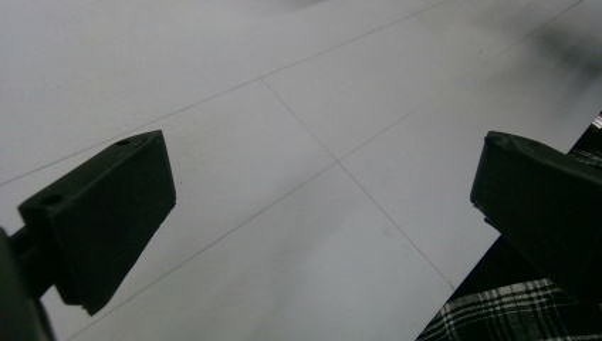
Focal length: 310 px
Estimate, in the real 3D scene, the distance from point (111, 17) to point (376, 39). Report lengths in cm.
Roughly 23.3 cm in a straight line.
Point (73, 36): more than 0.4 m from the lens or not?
No
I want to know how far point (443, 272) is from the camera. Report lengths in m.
Point (443, 272) sits about 0.190 m away.
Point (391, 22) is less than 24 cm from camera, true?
No
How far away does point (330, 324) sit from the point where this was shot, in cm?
I'd say 16.2 cm.
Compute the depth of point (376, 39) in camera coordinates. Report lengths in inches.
It's about 11.8 in away.
